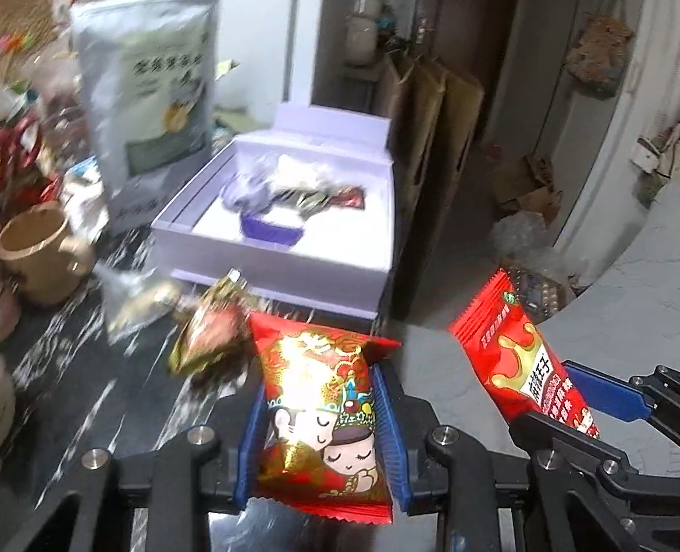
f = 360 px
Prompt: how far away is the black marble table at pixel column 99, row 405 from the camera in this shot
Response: Approx. 219 mm

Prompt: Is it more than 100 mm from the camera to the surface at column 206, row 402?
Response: Yes

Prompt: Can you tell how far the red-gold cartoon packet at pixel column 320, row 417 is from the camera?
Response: Approx. 93 mm

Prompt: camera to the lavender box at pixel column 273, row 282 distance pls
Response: Approx. 320 mm

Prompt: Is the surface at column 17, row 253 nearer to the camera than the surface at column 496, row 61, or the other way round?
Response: The surface at column 17, row 253

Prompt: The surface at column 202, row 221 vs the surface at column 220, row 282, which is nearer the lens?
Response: The surface at column 220, row 282

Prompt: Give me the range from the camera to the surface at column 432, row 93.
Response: Approx. 632 mm

